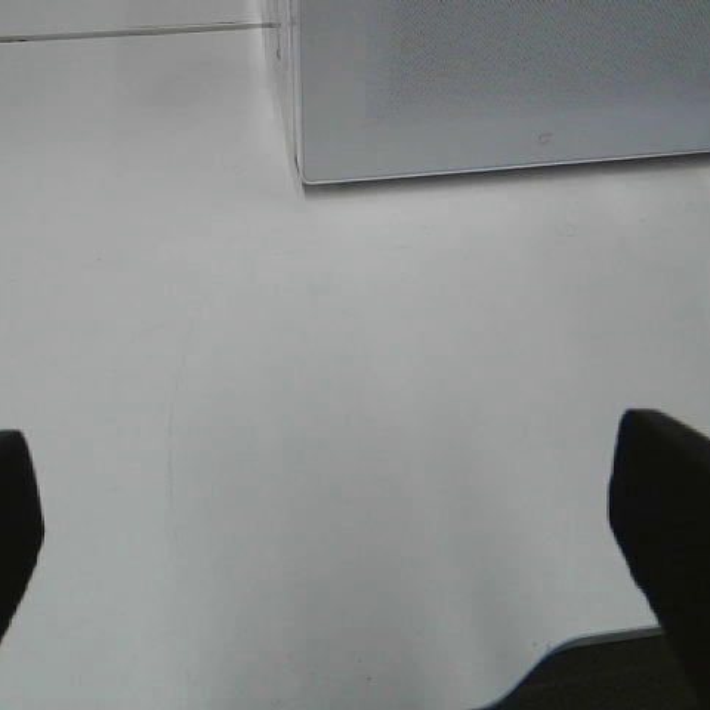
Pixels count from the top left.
Shift needed to aim at the microwave at (397, 88), excluding any forward motion? Report lengths in mm. A rough figure will do.
51 millimetres to the right and 46 millimetres up to line up with the microwave at (397, 88).
Would a 800 millimetres advance of the TCP along its approach vector fall short of the microwave at (397, 88)? True or false?
False.
